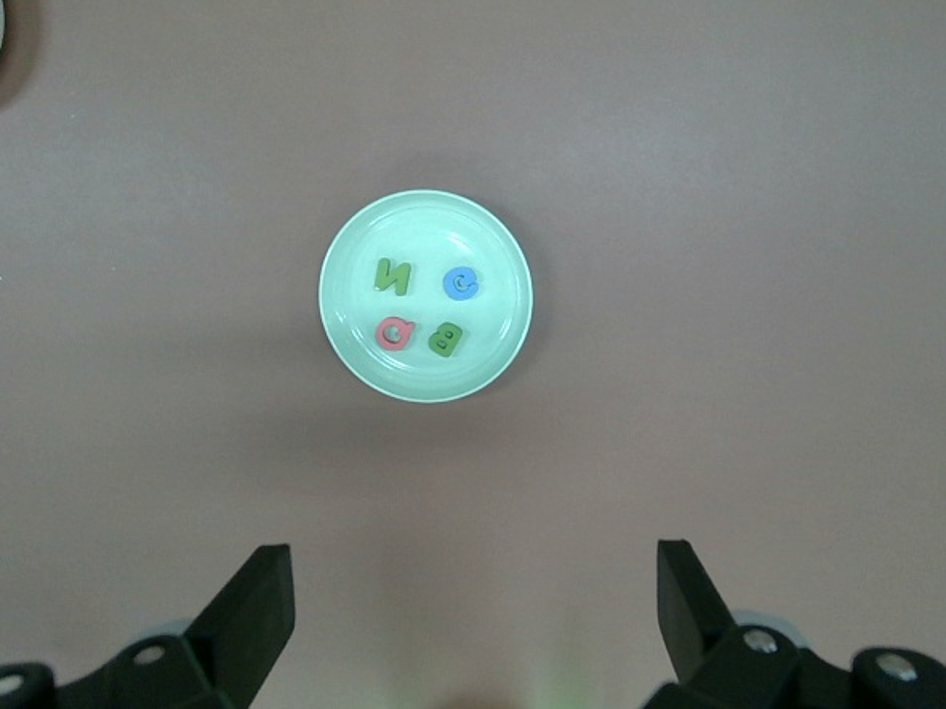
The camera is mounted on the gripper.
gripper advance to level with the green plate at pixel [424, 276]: 0.44 m
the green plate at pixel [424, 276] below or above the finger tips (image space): Above
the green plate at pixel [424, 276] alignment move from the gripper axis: Left 0.07 m / up 0.06 m
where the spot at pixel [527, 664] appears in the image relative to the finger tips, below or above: Below
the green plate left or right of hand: Left
